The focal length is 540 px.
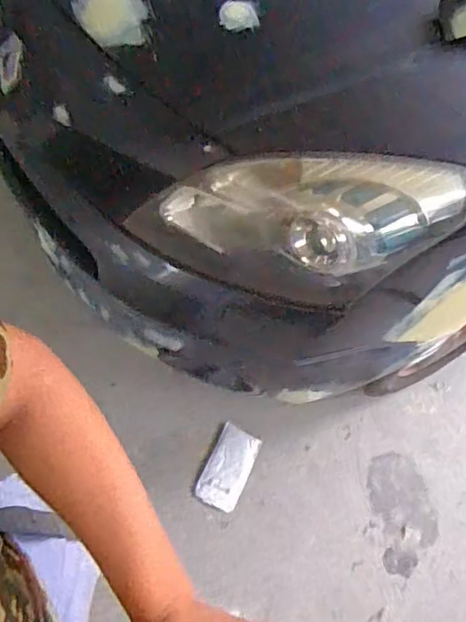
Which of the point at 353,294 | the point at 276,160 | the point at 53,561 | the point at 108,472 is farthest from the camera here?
the point at 353,294

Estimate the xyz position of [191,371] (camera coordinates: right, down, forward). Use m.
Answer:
(-0.085, 0.118, 1.111)

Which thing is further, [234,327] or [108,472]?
[234,327]

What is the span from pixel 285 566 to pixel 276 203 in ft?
3.319

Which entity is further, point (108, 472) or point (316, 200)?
point (316, 200)

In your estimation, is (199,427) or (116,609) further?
(199,427)

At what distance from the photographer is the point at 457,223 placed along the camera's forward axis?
0.849m

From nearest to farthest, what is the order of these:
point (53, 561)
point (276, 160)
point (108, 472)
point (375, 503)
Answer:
point (108, 472), point (53, 561), point (276, 160), point (375, 503)

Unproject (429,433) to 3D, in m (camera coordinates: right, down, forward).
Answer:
(0.547, 0.333, 1.552)

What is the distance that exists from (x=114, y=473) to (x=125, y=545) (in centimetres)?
5.8

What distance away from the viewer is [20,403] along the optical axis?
415 millimetres

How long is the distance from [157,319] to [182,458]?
62.1 cm

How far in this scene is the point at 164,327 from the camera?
1.020 meters

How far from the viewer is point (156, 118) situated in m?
0.969

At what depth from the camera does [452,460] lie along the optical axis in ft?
5.055

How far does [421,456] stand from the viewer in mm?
1533

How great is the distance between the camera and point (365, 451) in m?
1.530

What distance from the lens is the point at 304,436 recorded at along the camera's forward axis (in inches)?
60.70

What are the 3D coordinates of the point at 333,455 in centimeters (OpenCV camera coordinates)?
(27.7, 38.9, 153.6)

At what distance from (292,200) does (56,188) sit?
1.626ft

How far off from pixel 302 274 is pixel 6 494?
0.573 m

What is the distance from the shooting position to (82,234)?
3.383 ft

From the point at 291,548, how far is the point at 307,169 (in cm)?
105.0
